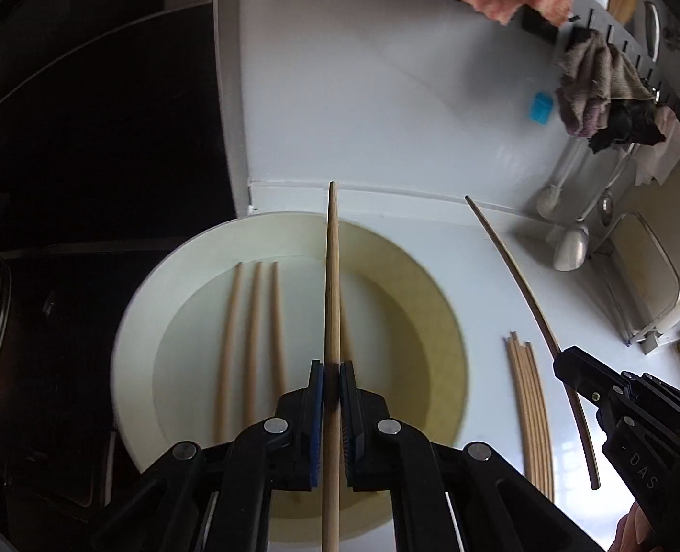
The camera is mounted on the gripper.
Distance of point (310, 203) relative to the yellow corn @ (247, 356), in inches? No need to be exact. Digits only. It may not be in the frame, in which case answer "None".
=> None
